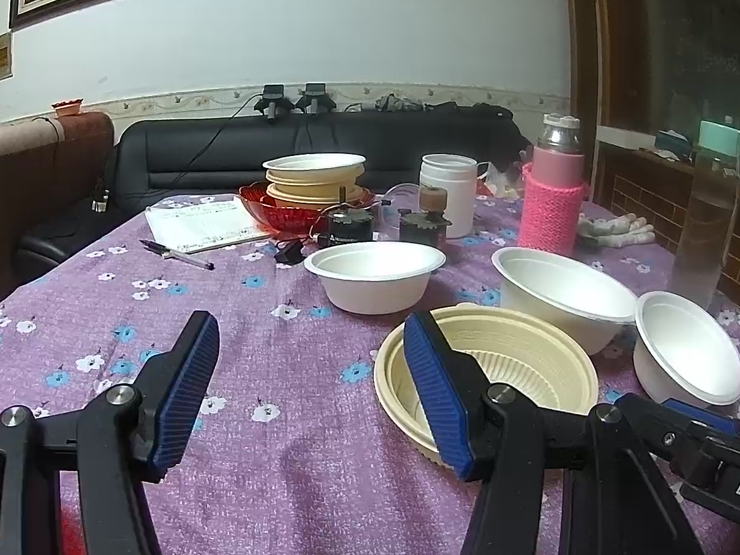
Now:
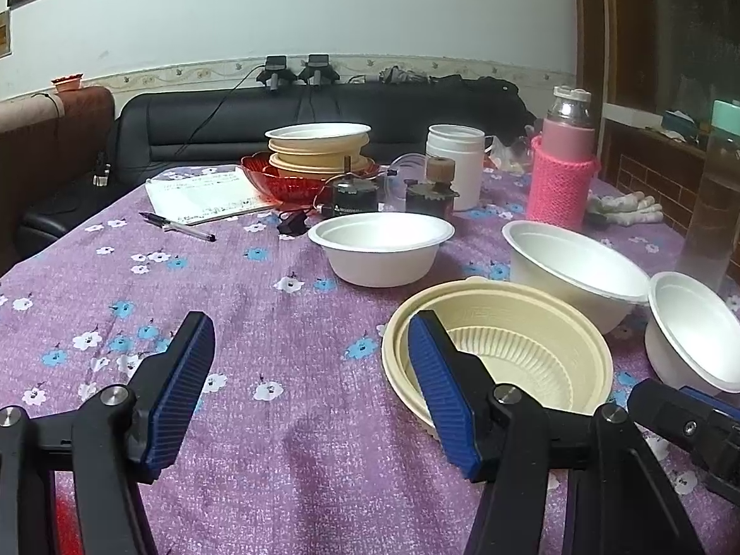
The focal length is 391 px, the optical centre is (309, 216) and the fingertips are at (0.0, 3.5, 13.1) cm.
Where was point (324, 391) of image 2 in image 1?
[319, 412]
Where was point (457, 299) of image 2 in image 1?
[448, 324]
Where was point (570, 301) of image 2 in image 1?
[558, 324]
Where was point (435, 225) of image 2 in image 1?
[427, 253]
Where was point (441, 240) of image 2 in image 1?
[433, 267]
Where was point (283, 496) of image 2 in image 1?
[279, 510]
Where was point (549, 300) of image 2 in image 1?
[537, 324]
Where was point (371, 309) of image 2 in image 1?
[365, 334]
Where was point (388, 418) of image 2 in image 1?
[381, 438]
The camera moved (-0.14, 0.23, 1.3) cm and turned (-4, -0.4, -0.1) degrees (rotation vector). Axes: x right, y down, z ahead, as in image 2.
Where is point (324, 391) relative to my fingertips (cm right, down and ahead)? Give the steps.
In image 1: (319, 412)
Lens distortion: too large to triangulate
Depth ≈ 23.2 cm
Right of the camera ≈ 1.0 cm
Down from the camera ≈ 11.2 cm
Offset = (right, down, depth) − fingertips = (1.0, 11.2, 23.2) − (0.0, 3.5, 13.1) = (1.0, 7.7, 10.1) cm
Would the fingertips close on that exact spot? no
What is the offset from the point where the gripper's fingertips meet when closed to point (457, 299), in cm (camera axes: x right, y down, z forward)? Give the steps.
In image 1: (448, 324)
Lens distortion: small
With the camera's turn undone = (448, 324) rotated by (4, 0.4, 0.1) degrees = (449, 296)
Parallax in x = 449 − 457 = -8 px, too small to triangulate
Depth ≈ 25.6 cm
Right of the camera ≈ 10.4 cm
Down from the camera ≈ 5.8 cm
Offset = (right, down, depth) − fingertips = (10.4, 5.8, 25.6) − (0.0, 3.5, 13.1) = (10.4, 2.3, 12.5) cm
Would the fingertips close on that exact spot? no
